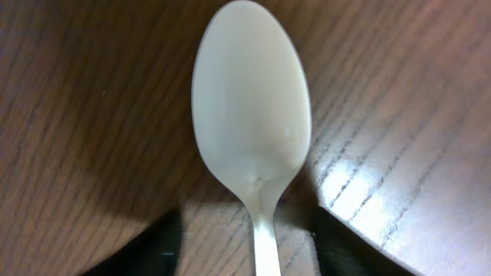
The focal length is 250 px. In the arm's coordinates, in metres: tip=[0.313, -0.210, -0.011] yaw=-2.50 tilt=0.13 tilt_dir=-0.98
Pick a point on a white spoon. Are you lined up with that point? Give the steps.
White spoon: at (251, 104)
Going straight down, the gripper lands at: (242, 223)
Error right in the image ≈ 0.003 m
Error up in the image ≈ 0.048 m
Image right, in the arm's axes = (cos(yaw), sin(yaw)) = (cos(-2.50), sin(-2.50)) = (-0.801, -0.598)
Image up, in the arm's axes = (-sin(yaw), cos(yaw)) = (0.598, -0.801)
Move = error right · image right + error up · image up = 0.003 · (-0.801, -0.598) + 0.048 · (0.598, -0.801) = (0.026, -0.040) m
Goal = tip + move = (0.313, -0.210) + (0.026, -0.040) = (0.339, -0.250) m
Distance to move = √(0.026² + (-0.040)²) = 0.048 m
Lined up (within 0.02 m)? 0.048 ≥ 0.02, so no
